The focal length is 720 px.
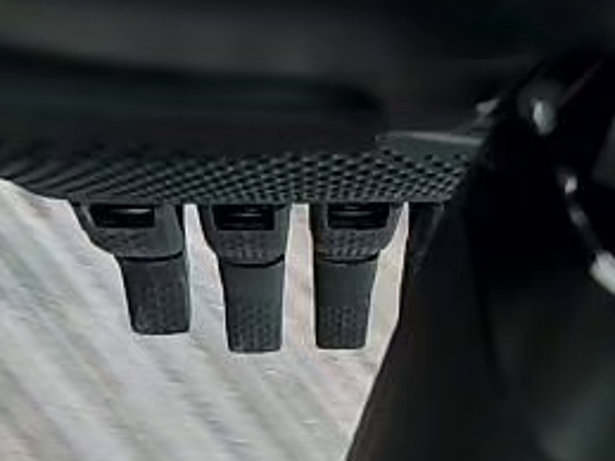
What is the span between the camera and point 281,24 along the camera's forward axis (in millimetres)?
56

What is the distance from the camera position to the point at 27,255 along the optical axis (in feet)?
1.943

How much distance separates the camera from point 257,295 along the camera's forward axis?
0.185 metres

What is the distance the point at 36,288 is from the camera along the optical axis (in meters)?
0.588

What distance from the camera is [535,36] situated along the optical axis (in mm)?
58

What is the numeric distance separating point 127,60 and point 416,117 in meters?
0.026

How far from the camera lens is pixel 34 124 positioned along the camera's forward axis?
0.069m

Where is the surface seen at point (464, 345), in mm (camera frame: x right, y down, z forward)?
(16, 12, 71)

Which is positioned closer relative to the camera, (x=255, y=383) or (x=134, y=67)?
(x=134, y=67)

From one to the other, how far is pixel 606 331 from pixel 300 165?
0.038 metres

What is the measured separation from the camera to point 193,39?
0.058 meters

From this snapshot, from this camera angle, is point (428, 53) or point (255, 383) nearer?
point (428, 53)

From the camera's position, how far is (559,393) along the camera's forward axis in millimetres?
64

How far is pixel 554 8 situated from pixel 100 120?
0.040 meters

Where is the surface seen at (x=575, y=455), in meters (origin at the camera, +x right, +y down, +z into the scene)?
(0.025, 0.021, 0.064)

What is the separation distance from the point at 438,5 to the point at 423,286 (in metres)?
0.036

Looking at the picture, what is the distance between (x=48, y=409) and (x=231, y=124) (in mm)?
562

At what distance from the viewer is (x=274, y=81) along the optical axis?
61 millimetres

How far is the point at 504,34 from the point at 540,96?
0.044ft

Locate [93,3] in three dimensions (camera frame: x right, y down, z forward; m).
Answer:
(-0.016, -0.017, 0.057)
